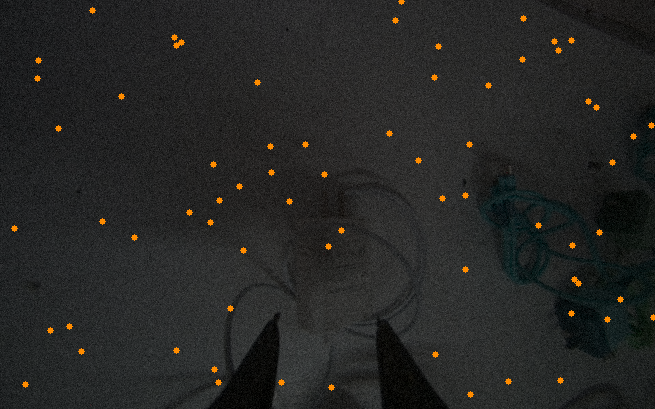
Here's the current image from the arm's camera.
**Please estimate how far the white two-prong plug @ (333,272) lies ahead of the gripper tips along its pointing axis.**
Roughly 3.8 centimetres ahead of the tips.

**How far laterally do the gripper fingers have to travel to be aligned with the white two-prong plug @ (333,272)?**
Estimate: 0.6 centimetres to the right.

